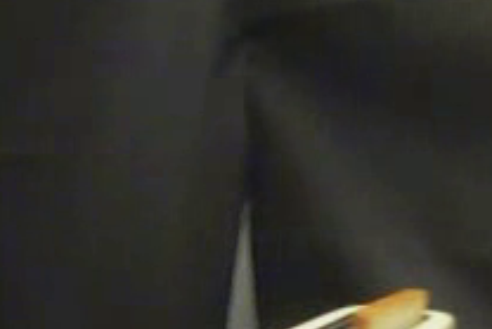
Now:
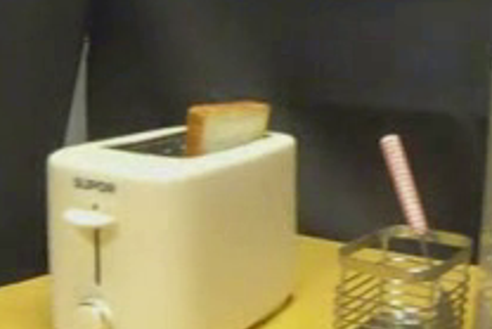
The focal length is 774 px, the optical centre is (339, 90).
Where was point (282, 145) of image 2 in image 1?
[440, 327]
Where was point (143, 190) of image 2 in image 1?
out of view
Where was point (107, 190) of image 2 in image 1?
out of view
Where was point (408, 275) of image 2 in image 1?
out of view
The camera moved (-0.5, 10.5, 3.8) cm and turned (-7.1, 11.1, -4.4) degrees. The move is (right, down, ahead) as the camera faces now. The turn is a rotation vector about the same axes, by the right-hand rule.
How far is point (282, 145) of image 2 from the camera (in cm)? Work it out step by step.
In image 1: (440, 327)
Lens distortion: too large to triangulate
Depth by eye ≈ 62.0 cm
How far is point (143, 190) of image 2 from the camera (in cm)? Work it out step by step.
In image 1: out of view, so can't triangulate
Depth by eye ≈ 49.1 cm
